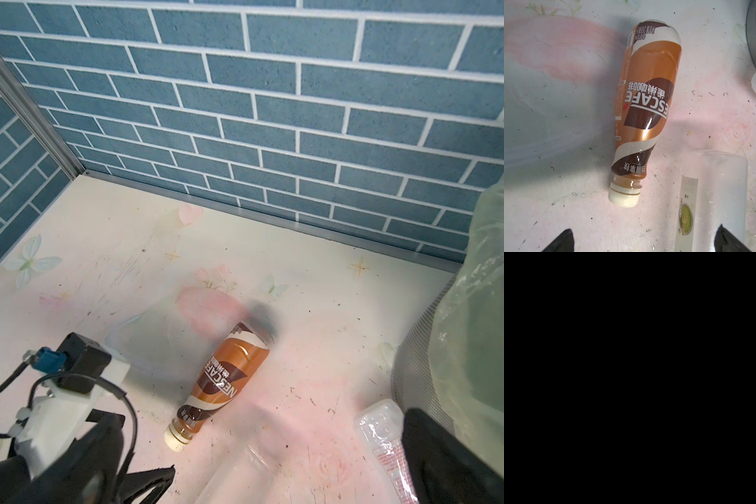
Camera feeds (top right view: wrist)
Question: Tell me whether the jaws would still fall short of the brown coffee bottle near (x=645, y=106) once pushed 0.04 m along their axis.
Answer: Yep

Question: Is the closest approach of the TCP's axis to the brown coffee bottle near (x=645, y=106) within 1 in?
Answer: Nope

